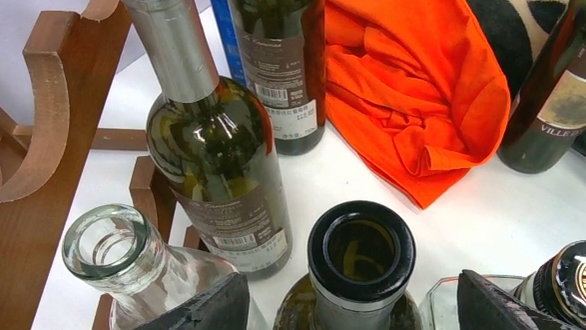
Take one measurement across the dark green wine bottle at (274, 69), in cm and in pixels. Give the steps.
Real size ≈ 7.0 cm
Edge pixels: (245, 70), (325, 69)
Size in the image = √((325 − 245)² + (70 − 69)²) = 80 px
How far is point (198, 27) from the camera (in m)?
0.194
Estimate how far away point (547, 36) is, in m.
0.407
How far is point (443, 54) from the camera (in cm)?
44.1
